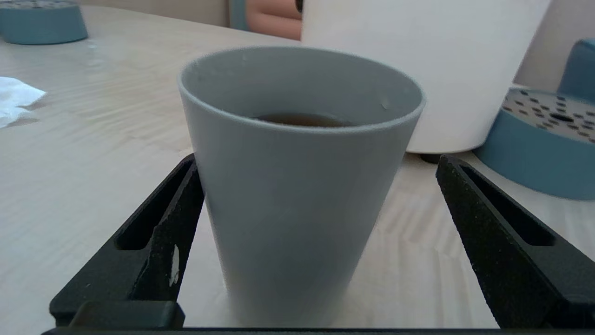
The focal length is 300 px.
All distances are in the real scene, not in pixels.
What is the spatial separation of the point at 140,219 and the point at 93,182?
19.2 cm

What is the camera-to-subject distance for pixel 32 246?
0.185 meters

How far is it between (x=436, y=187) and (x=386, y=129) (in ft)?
0.680

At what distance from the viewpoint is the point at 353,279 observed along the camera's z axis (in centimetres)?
17.8

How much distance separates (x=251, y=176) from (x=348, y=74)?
75 millimetres

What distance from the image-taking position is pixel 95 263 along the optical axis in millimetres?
72

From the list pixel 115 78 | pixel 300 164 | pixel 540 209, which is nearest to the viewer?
pixel 300 164

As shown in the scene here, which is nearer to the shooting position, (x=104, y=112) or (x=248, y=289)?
(x=248, y=289)

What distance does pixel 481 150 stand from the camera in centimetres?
29.4

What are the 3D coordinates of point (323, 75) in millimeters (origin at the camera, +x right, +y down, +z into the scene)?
(12, -43, 138)

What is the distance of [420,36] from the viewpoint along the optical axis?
0.740 ft

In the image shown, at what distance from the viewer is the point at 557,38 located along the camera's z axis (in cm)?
104.6

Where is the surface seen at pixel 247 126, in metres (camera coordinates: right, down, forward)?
(-0.012, -0.011, 0.075)

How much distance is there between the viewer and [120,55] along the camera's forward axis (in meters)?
0.524

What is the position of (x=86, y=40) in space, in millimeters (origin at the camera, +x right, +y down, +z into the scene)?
(-403, -250, 579)

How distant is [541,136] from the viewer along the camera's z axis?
0.246 metres

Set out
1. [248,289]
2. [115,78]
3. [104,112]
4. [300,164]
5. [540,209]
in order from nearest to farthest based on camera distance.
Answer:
[300,164], [248,289], [540,209], [104,112], [115,78]

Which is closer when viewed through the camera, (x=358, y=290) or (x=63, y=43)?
(x=358, y=290)

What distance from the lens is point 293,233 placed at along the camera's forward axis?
0.096 metres

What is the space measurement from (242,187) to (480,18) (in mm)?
227

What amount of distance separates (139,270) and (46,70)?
52.4 centimetres

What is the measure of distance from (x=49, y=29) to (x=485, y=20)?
0.659m
